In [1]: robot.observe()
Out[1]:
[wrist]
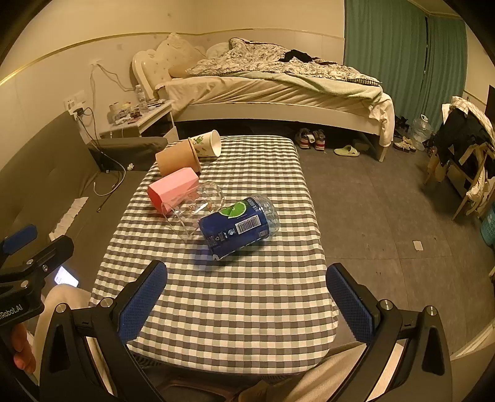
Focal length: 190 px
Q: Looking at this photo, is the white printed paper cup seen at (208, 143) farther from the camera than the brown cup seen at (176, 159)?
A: Yep.
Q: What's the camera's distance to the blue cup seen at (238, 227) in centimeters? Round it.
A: Approximately 26 cm.
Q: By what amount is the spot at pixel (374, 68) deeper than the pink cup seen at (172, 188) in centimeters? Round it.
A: Approximately 147 cm.
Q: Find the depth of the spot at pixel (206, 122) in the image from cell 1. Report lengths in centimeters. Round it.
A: Approximately 159 cm.
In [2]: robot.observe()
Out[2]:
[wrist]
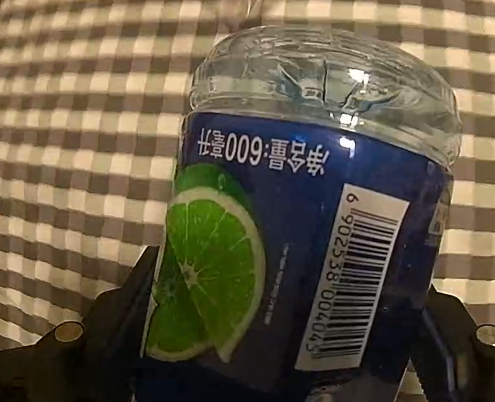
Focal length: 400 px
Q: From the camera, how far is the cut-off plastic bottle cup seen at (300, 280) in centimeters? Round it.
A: Approximately 7 cm.
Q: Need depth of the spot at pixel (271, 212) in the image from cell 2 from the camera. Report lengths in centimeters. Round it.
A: Approximately 7 cm.
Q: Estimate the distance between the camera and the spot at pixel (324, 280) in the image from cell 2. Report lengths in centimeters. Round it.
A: Approximately 7 cm.
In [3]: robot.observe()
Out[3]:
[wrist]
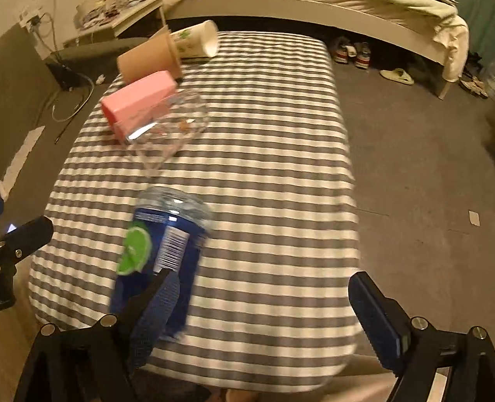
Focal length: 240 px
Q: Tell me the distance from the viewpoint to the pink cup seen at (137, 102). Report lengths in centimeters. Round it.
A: Approximately 26 cm.
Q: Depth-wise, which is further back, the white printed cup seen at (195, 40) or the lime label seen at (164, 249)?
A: The white printed cup.
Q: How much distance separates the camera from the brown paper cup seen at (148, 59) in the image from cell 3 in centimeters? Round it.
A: Approximately 28 cm.
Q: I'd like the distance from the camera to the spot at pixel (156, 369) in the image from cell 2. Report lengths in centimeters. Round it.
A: Approximately 8 cm.
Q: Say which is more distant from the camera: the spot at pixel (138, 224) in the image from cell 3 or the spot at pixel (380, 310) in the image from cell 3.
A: The spot at pixel (138, 224) in the image from cell 3.
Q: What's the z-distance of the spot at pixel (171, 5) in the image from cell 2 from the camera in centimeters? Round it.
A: Approximately 17 cm.
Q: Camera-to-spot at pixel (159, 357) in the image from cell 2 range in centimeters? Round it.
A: Approximately 8 cm.
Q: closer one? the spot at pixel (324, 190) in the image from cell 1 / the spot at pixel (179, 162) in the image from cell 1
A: The spot at pixel (179, 162) in the image from cell 1.
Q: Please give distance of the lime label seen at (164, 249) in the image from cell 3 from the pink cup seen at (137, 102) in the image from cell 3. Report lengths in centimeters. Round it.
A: Approximately 20 cm.
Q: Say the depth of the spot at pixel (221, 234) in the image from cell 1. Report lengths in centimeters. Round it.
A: Approximately 25 cm.
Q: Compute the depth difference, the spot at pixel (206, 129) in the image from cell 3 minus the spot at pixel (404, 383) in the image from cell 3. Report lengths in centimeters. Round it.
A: Approximately 25 cm.
